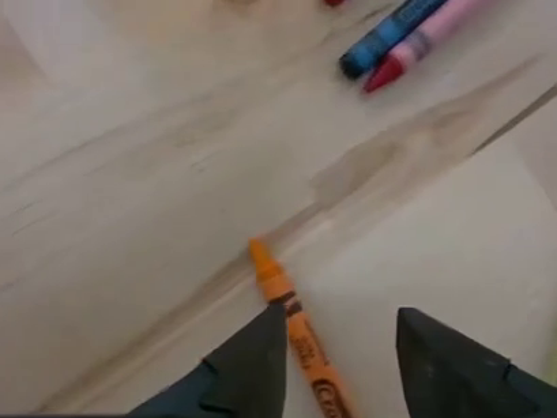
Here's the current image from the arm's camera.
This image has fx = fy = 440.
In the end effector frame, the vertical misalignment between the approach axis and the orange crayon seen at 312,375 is 2.2 centimetres down.
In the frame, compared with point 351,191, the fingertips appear lower.
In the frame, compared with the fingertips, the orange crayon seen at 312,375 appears lower.
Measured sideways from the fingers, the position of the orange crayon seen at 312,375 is 0.8 centimetres left.
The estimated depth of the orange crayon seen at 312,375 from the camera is 12.7 centimetres.
